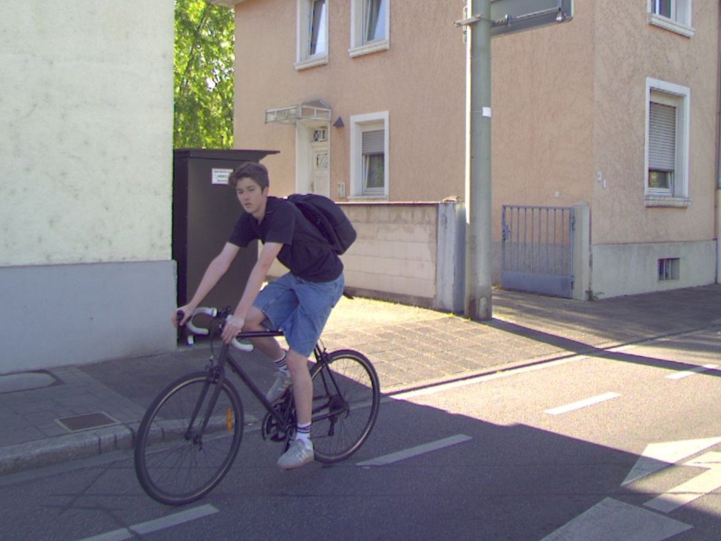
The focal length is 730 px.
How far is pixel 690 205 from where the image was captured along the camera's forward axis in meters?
14.3

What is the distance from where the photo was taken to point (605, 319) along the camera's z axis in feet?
33.4

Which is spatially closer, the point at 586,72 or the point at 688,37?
the point at 586,72

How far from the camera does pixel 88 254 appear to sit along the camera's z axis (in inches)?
264

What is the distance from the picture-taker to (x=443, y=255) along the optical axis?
1006 cm

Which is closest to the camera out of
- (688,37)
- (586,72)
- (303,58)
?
(586,72)

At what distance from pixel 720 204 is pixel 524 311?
7343 mm

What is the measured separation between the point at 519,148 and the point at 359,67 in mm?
4961

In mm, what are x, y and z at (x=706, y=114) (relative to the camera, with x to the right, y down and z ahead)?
(7006, -3044, 14539)

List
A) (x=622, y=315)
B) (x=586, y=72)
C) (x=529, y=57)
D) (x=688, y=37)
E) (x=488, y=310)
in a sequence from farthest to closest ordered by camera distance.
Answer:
(x=688, y=37), (x=529, y=57), (x=586, y=72), (x=622, y=315), (x=488, y=310)

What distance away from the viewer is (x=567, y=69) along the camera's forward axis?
40.4ft

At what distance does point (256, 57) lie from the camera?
64.7ft

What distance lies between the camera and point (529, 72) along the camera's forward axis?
1292 centimetres

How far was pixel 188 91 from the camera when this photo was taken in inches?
1089

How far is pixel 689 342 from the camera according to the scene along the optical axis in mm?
8833

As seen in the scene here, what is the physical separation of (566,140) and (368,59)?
18.3 ft

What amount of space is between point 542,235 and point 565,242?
451 millimetres

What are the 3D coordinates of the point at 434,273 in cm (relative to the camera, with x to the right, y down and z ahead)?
(104, 3, 1024)

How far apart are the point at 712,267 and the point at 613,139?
4.39 m

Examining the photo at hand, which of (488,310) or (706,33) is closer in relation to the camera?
(488,310)

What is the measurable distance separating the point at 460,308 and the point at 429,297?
50 cm

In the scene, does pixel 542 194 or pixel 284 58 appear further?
pixel 284 58

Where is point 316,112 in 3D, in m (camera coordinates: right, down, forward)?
(-1.06, -3.72, 17.55)
